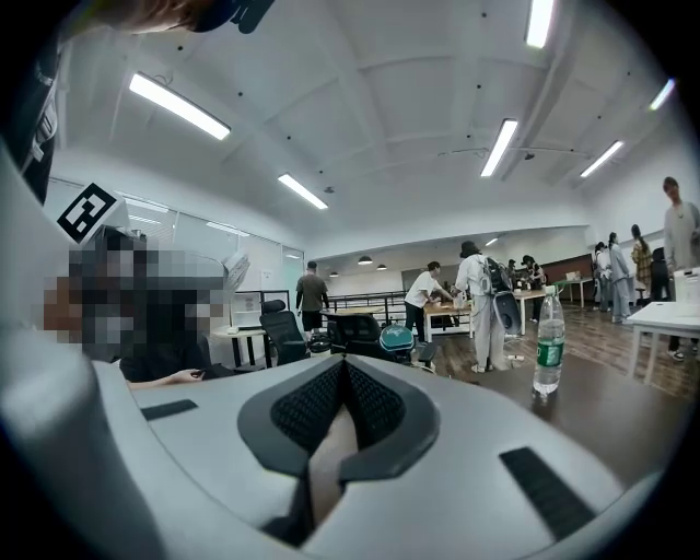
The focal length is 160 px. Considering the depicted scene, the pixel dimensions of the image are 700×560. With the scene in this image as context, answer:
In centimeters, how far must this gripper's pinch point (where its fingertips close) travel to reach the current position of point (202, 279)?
13.0

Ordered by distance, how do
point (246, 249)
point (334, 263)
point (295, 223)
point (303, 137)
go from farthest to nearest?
point (334, 263)
point (295, 223)
point (246, 249)
point (303, 137)

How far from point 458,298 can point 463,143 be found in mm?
2891

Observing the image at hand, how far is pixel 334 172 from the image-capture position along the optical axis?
3227 mm

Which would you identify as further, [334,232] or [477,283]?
[334,232]

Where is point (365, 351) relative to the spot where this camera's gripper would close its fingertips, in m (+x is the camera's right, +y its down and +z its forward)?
(0.088, 0.293, 0.598)

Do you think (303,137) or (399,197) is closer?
(303,137)

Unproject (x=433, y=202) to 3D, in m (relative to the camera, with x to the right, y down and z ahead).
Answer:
(2.001, -1.696, 3.422)

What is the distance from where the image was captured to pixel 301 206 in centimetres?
394.9

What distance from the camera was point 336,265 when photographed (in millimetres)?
5574

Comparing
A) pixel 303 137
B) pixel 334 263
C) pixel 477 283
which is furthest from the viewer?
pixel 334 263

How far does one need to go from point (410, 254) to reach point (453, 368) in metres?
3.89

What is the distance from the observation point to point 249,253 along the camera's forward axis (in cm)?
280.2

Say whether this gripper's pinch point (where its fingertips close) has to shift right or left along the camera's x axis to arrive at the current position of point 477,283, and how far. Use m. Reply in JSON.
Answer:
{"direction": "right", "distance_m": 1.482}

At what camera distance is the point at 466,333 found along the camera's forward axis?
3.00m

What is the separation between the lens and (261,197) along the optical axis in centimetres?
319.5

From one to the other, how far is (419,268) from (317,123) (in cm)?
458.2

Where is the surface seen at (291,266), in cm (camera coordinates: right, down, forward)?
(-136.3, -21.9, 385.2)

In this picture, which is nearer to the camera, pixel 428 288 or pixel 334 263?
pixel 428 288

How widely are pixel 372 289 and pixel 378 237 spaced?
201.6 centimetres

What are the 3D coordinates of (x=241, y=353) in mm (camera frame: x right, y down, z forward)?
(-1724, 1269, 2246)

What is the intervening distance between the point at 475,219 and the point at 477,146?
1.56 meters

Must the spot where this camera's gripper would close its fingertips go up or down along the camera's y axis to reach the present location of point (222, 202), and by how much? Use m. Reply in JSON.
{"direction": "up", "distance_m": 1.327}

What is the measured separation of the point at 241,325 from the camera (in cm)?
185.7

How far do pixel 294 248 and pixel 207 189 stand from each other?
2.33 metres

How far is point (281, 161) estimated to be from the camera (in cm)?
260.1

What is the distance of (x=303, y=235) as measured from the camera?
4474 millimetres
